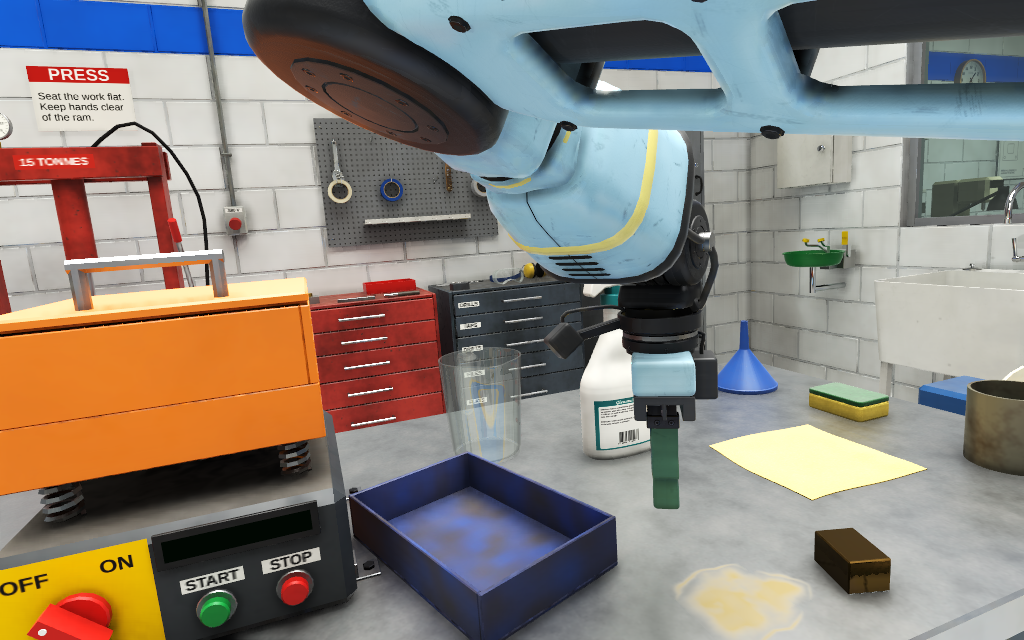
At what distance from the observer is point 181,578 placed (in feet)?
1.46

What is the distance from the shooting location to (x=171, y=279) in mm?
2214

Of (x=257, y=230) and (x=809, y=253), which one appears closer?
(x=257, y=230)

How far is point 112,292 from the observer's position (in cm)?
250.6

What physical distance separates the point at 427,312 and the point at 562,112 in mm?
2377

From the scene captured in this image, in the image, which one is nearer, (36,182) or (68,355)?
(68,355)

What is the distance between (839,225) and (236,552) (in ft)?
11.20

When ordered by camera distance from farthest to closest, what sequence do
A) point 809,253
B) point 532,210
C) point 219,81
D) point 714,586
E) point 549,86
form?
point 809,253 → point 219,81 → point 714,586 → point 532,210 → point 549,86

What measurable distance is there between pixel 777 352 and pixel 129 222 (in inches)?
144.78

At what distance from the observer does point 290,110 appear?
2.66 metres

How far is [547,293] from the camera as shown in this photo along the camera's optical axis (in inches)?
106.71

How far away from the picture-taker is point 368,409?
2477 mm

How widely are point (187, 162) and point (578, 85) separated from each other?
2.89m

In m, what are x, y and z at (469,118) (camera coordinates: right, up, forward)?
(-0.014, 0.068, 0.187)

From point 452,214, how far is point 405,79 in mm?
2864

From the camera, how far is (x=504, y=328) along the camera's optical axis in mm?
2655

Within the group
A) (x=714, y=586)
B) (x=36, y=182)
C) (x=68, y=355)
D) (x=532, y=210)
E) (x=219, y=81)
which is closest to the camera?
(x=532, y=210)

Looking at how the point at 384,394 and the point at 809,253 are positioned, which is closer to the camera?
the point at 384,394

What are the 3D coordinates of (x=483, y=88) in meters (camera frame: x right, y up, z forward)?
(-0.009, 0.073, 0.175)

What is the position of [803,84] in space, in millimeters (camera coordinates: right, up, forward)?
(65, 53, 125)

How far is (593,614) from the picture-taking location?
1.527ft

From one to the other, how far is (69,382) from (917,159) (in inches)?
132.28

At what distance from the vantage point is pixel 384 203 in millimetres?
2848
